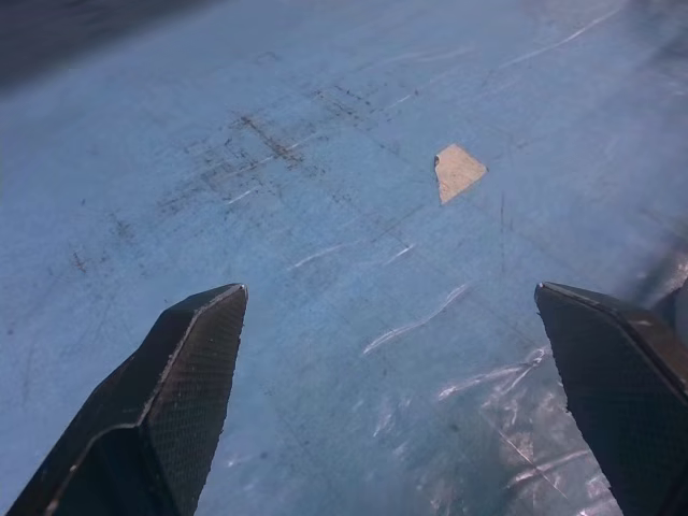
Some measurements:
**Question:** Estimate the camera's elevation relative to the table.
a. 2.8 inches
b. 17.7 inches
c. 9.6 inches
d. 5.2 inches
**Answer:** d.

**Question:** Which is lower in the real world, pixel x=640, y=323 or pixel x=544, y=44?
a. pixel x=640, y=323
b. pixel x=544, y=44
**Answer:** b.

